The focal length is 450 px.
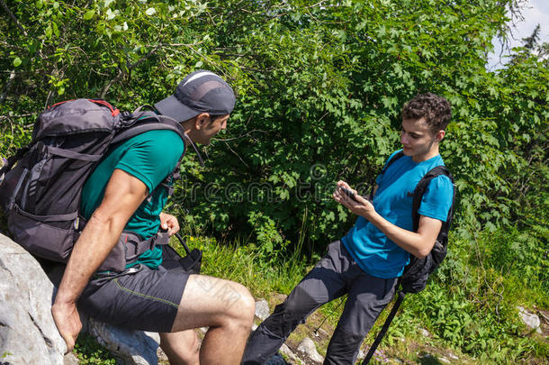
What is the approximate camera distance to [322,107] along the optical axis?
17.6 feet

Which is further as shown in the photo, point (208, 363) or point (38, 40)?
point (38, 40)

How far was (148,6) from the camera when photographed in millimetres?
3684

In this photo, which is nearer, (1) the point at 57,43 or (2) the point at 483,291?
(1) the point at 57,43

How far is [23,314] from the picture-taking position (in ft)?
5.54

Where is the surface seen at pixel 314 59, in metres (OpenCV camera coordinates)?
(0.47, -1.45, 5.30)

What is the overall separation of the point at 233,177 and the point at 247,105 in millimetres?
1117

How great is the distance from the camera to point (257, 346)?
9.32 ft

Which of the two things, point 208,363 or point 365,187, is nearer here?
point 208,363

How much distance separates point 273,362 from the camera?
3.42 meters

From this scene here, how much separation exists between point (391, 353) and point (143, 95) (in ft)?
13.0

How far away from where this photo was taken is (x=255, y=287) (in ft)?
15.3

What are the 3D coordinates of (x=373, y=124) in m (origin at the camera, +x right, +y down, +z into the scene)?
(1.16, -0.67, 5.23)

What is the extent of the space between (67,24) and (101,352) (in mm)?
3239

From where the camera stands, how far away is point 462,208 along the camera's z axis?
19.2ft

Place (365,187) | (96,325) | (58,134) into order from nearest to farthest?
1. (58,134)
2. (96,325)
3. (365,187)

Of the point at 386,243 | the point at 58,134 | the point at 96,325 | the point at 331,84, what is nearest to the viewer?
the point at 58,134

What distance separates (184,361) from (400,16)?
5180 millimetres

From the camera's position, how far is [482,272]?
20.2 ft

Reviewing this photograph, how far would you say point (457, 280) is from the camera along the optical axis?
5.86m

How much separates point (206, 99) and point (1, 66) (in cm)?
481

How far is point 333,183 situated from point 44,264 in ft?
14.2

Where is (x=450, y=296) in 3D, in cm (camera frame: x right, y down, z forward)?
(227, 147, 580)
